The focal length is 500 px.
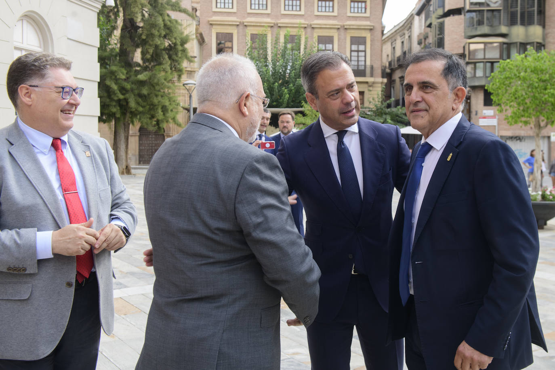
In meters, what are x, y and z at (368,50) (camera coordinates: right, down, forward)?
(7.92, -11.62, 43.22)

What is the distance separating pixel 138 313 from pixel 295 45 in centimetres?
3311

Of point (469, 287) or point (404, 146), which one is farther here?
point (404, 146)

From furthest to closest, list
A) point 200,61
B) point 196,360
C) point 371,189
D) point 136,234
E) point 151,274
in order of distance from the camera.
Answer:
point 200,61 → point 136,234 → point 151,274 → point 371,189 → point 196,360

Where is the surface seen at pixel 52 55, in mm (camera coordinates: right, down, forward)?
(-1109, -635, 2459)

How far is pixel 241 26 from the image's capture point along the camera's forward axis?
42406mm

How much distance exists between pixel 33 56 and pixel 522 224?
2286mm

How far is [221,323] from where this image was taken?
185cm

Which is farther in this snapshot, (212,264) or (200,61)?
(200,61)

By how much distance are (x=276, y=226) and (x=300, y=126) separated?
25.9 metres

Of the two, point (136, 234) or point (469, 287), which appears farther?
point (136, 234)

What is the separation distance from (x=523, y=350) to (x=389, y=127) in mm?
1322

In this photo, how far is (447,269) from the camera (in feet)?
6.84

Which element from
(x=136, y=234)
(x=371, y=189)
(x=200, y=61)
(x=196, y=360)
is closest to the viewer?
(x=196, y=360)

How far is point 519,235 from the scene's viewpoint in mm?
1893

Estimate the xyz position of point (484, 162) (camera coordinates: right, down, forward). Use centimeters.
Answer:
(81, -9, 196)

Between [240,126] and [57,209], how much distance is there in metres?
0.97

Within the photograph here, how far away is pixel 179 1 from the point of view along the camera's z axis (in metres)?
26.1

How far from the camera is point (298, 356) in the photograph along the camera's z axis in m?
4.02

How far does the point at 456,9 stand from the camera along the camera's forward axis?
126 feet

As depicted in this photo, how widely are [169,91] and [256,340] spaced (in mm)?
25567

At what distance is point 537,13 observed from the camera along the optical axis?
3647cm

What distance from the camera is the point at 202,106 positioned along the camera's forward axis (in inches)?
79.4
